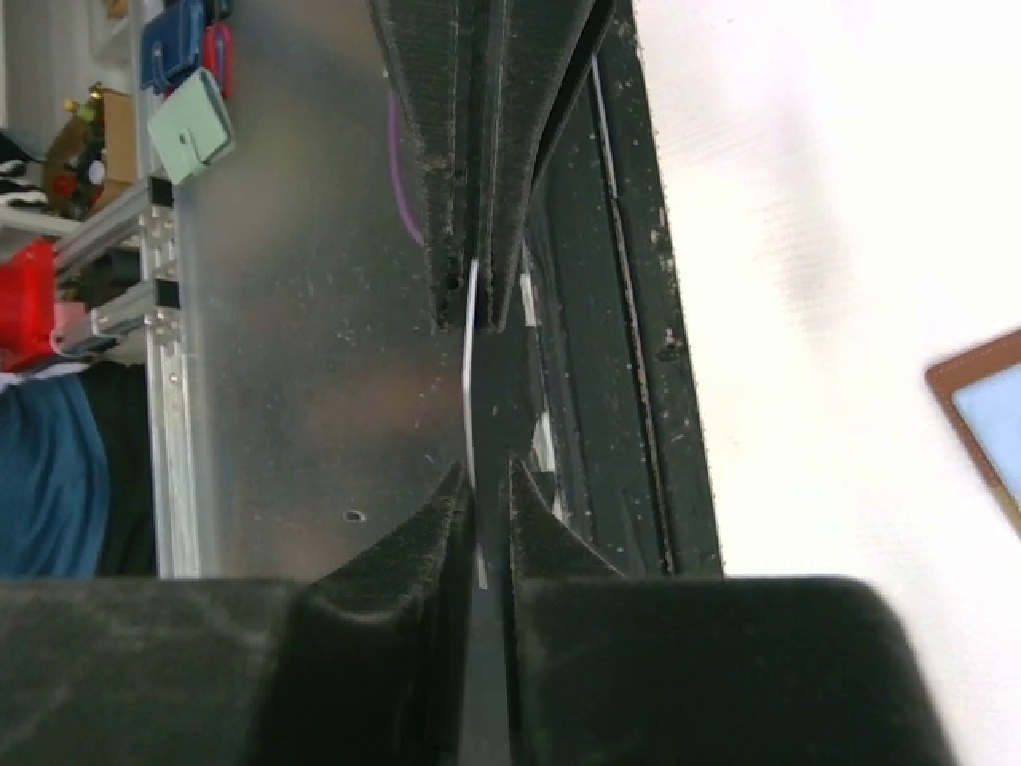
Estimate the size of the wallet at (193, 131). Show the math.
Real span: about 7.6 cm
Edges: (174, 93), (209, 163)
Apparent span = sqrt((209 - 174)^2 + (163 - 93)^2) = 78 px
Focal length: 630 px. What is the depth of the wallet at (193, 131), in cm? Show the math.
Distance = focal length * real span / apparent span = 630 * 7.6 / 78 = 61.4 cm
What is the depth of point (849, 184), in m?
0.31
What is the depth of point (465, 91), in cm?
9.3
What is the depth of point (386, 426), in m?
0.49
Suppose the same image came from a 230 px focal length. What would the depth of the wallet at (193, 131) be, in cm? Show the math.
Distance = focal length * real span / apparent span = 230 * 7.6 / 78 = 22.4 cm
